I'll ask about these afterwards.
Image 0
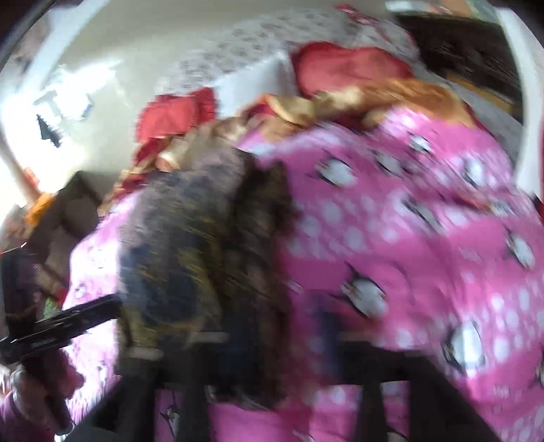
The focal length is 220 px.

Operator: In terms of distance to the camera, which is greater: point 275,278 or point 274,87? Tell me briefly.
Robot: Looks like point 274,87.
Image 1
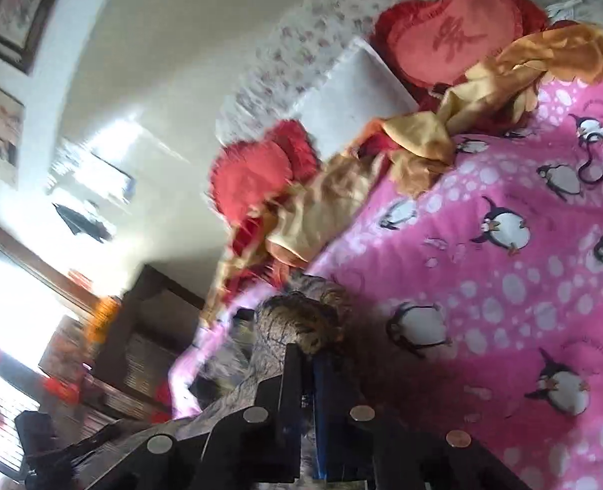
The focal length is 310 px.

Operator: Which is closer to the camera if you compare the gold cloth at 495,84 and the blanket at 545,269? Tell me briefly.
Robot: It's the blanket.
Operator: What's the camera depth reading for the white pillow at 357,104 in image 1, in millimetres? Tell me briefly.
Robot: It's 685 millimetres away.
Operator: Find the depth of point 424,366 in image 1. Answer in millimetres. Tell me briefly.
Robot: Roughly 221 millimetres.
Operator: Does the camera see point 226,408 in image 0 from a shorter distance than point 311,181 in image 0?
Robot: yes
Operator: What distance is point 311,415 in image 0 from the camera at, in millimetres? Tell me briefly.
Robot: I'd estimate 119 millimetres.
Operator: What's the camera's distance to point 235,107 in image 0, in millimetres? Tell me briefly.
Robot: Looks like 656 millimetres.
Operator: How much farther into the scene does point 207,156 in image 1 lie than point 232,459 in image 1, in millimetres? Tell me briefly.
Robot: About 1258 millimetres.
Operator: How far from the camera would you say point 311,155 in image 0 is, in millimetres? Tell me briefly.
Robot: That's 259 millimetres.
